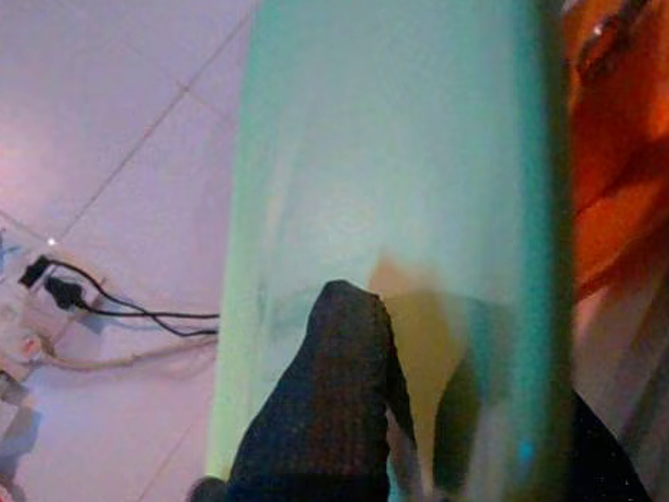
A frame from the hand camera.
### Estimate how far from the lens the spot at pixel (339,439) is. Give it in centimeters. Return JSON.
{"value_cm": 6.2}

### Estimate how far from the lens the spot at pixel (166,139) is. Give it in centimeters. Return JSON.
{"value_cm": 79.9}

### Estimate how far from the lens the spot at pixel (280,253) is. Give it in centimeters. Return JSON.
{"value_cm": 18.9}

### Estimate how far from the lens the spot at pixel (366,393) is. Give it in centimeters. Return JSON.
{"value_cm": 6.8}

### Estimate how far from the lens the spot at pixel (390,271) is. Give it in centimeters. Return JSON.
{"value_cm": 11.4}

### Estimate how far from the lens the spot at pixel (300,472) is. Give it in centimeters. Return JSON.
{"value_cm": 6.0}

